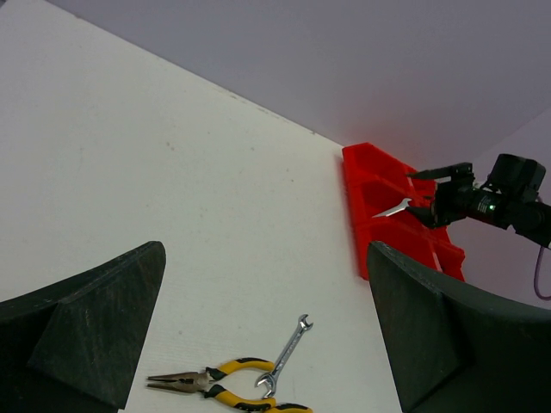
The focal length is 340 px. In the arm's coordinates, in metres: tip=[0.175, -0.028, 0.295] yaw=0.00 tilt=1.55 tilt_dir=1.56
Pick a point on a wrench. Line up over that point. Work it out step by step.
Wrench: pixel (269, 379)
Spot straight below the gripper: (118, 376)
Offset right in the image ≈ 0.192 m
Offset up in the image ≈ 0.019 m
Image right, in the arm's axes = (cos(yaw), sin(yaw)) = (cos(0.00), sin(0.00)) = (1.000, 0.000)
Image up, in the arm's axes = (-sin(yaw), cos(yaw)) = (0.000, 1.000)
Move = offset right × image right + offset up × image up = 0.192 × (1.000, 0.000) + 0.019 × (0.000, 1.000) = (0.192, 0.019) m
New position = tip + move = (0.175, -0.028) + (0.192, 0.019) = (0.367, -0.009) m
Distance to move = √(0.192² + 0.019²) = 0.193 m
Lined up already (within 0.02 m)? 0.193 ≥ 0.02, so no
